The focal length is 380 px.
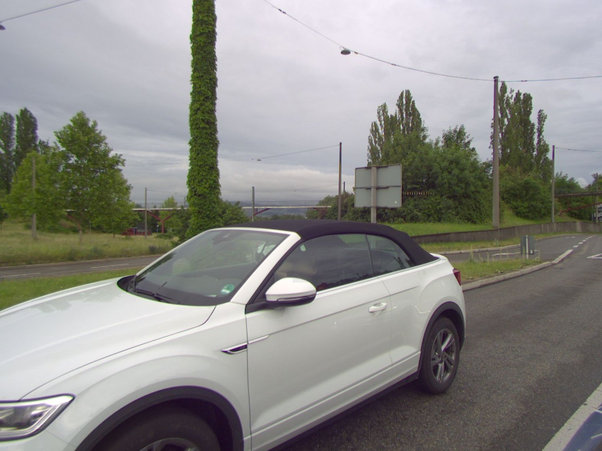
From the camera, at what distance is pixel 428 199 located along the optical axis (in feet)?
106

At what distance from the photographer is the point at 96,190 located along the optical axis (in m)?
32.1

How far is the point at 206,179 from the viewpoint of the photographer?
14.2 m

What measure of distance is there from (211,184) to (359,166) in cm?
569

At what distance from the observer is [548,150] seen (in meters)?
64.6

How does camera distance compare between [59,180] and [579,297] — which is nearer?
[579,297]

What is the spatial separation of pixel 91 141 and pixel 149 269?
3113 cm

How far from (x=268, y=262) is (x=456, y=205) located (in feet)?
106

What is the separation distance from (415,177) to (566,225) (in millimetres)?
37309

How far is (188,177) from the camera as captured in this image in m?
14.3

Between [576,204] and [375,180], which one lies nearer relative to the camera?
[375,180]

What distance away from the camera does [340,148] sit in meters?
42.5

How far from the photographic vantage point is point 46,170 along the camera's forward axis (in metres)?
27.8

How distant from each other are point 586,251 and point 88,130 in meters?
34.4

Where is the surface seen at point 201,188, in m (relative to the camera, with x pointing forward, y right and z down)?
(14.16, -3.71, -1.32)

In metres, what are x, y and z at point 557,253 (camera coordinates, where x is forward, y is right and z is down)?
(19.90, 13.44, 1.41)

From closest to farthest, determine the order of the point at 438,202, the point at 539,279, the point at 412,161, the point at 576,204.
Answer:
the point at 539,279, the point at 438,202, the point at 412,161, the point at 576,204

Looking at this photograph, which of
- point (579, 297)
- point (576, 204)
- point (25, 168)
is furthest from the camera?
point (576, 204)

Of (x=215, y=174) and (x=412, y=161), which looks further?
(x=412, y=161)

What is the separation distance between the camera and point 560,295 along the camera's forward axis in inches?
316

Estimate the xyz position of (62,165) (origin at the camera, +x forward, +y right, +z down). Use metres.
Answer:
(28.66, -17.92, -4.35)

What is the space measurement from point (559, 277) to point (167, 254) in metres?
11.9

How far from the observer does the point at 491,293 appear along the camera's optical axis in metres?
8.42
